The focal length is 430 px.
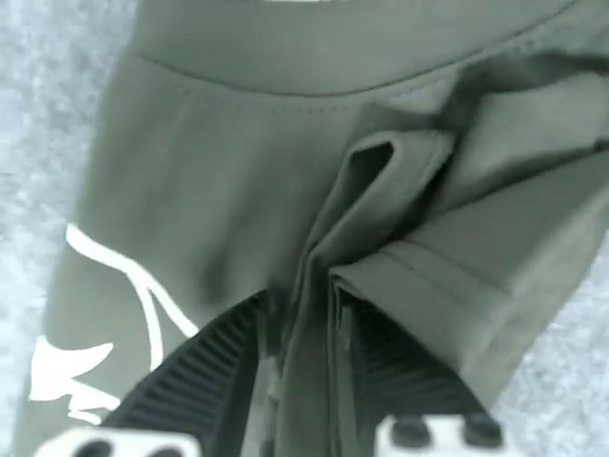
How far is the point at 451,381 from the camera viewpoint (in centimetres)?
9.0

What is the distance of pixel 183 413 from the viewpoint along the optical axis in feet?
0.280

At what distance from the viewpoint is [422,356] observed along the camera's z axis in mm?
98

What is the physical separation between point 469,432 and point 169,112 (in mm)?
128

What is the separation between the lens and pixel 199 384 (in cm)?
9.3

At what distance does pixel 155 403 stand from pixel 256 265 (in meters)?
0.062

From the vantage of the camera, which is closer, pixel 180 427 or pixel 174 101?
pixel 180 427

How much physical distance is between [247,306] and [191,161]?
0.189 ft

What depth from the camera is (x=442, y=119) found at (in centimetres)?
13.8

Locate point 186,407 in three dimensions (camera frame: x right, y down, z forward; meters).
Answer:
(-0.022, 0.036, 0.087)

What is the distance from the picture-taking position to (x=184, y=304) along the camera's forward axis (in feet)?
0.494

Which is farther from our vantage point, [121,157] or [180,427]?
[121,157]

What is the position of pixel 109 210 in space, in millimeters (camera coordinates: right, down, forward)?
(-67, -5, 155)

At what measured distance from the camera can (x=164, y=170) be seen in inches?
5.99

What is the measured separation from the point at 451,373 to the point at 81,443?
72 mm

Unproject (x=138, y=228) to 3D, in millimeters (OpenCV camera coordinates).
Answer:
(-57, 1, 155)

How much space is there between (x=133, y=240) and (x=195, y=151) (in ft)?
0.128

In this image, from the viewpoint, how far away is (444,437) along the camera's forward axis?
2.90 inches

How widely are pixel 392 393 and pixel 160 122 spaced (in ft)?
0.375

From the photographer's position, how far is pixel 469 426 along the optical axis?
7.6 cm
